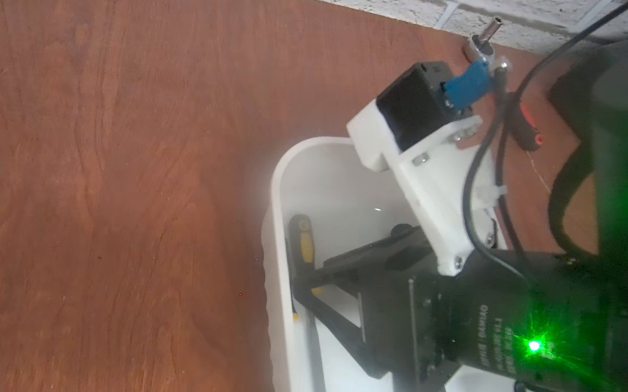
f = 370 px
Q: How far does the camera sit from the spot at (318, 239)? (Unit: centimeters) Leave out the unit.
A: 30.7
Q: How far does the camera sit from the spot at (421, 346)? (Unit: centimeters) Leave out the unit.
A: 20.2
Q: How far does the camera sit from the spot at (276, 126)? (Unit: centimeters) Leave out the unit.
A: 35.2
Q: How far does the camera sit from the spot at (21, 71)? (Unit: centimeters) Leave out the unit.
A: 27.9
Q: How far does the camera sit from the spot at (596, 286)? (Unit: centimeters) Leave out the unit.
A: 18.1
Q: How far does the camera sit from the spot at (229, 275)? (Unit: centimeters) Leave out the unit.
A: 26.5
